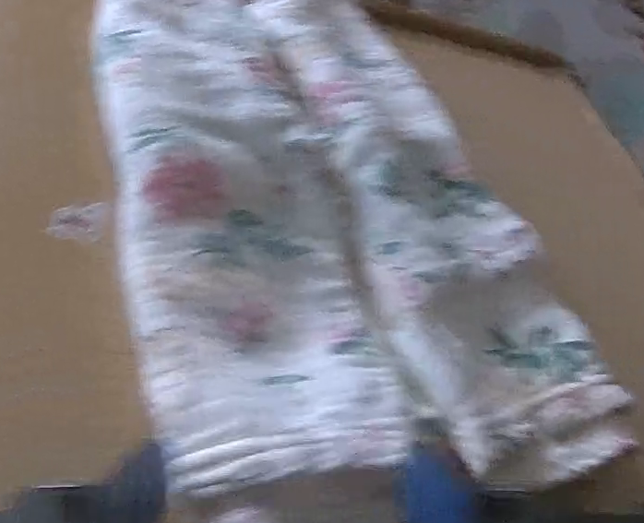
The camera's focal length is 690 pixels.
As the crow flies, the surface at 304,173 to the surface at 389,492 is 13.9 cm.
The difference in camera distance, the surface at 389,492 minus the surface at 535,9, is -81.4 cm.
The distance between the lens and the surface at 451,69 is 42.4 cm.
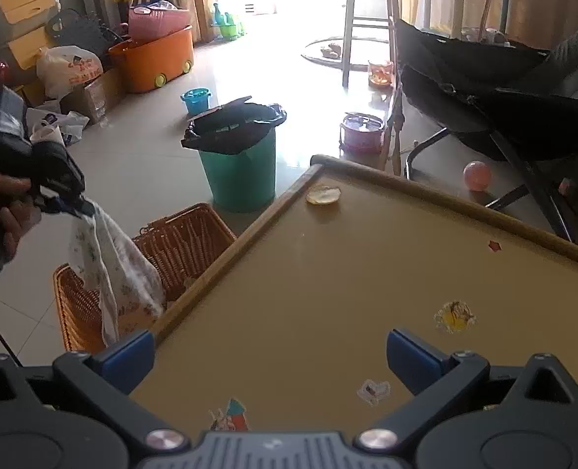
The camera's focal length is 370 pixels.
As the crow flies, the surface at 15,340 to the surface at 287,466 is 107.5 cm.
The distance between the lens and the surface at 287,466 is 4.8 cm.
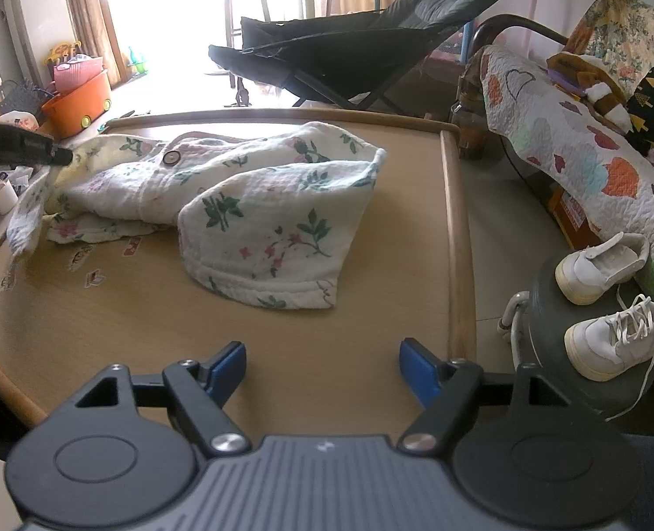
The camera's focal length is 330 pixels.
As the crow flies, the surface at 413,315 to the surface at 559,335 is 35.0 cm.
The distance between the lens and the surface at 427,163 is 27.4 cm.
